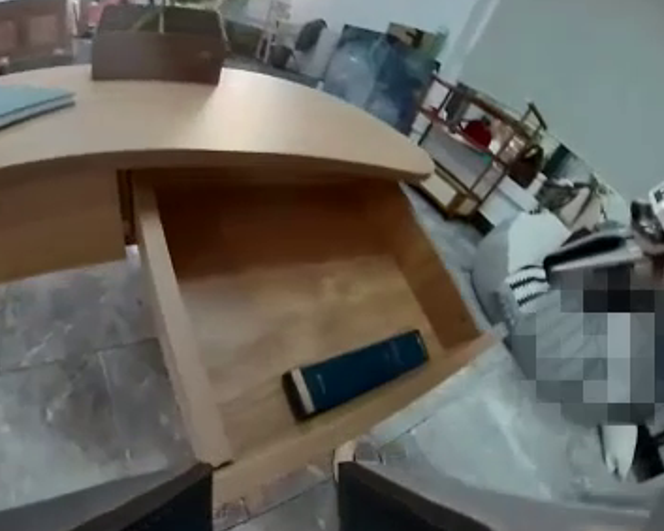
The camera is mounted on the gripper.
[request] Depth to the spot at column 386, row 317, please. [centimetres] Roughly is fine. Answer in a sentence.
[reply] The spot at column 386, row 317 is at a depth of 35 centimetres.
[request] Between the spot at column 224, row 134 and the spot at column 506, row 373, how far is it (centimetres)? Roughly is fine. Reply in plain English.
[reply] Straight-line distance, the spot at column 506, row 373 to the spot at column 224, row 134: 106 centimetres.
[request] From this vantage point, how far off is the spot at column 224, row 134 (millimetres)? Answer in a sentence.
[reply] In this image, the depth of the spot at column 224, row 134 is roughly 235 millimetres.
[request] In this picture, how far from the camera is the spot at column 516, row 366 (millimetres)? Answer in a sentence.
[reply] From the viewpoint of this photo, the spot at column 516, row 366 is 937 millimetres away.
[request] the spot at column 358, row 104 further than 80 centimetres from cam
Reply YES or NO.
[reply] YES
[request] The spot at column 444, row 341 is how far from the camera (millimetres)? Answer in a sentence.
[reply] Seen from the camera, the spot at column 444, row 341 lies at a depth of 370 millimetres.
